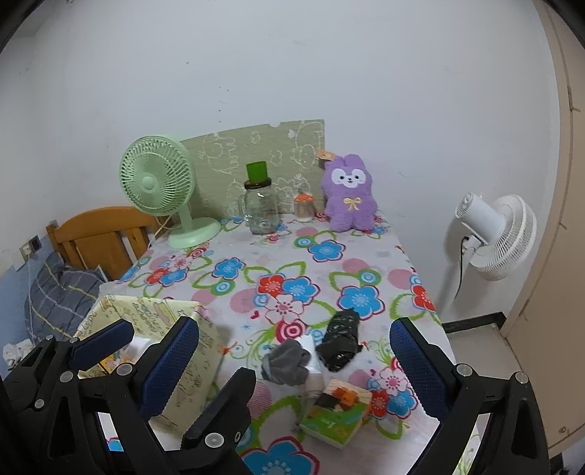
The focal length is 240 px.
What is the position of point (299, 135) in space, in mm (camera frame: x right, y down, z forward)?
(21, -293, 637)

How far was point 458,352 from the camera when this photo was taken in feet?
2.89

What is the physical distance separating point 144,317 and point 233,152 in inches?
21.20

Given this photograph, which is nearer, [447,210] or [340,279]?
[340,279]

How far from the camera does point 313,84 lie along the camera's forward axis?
561 millimetres

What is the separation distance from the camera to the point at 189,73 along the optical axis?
546 millimetres

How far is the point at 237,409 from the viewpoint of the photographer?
0.255ft

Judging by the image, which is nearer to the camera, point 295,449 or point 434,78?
point 295,449

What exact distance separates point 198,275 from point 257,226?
20.2cm

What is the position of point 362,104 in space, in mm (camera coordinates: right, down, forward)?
(197, -380, 574)

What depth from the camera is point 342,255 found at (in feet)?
1.64

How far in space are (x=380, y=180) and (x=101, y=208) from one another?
3.540 feet

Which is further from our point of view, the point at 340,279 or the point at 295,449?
the point at 340,279

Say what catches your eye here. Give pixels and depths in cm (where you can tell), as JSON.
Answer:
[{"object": "fabric box", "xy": [203, 335]}, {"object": "grey sock", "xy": [288, 361], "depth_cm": 24.0}, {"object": "black roll", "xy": [340, 345], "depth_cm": 25.1}]

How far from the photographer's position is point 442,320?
95.2 cm

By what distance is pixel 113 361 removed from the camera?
24.2 cm

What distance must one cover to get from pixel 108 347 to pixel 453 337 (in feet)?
4.54

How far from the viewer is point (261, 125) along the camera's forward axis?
2.064 feet
